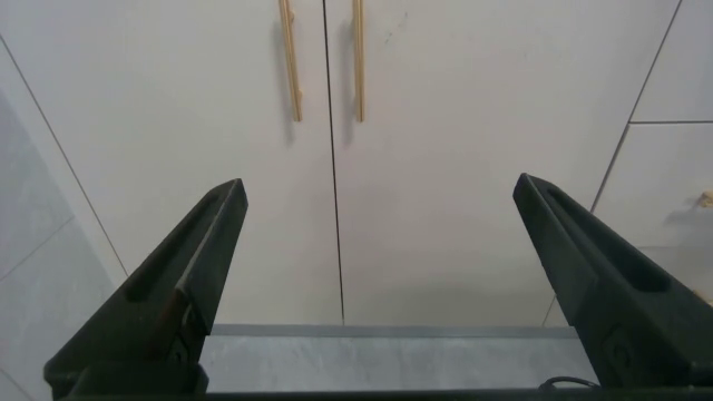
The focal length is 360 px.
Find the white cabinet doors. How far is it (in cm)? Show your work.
Pixel: (446, 167)
Opposite edges: (335, 163), (608, 163)
Size in pixels = 608 - 335 = 273 px
Actual size ≈ 39.8 cm
Depth = focal length * actual size / size in pixels = 360 * 39.8 / 273 = 52.5 cm
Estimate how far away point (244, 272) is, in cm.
64.9
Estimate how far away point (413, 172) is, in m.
0.530
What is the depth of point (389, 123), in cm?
48.8
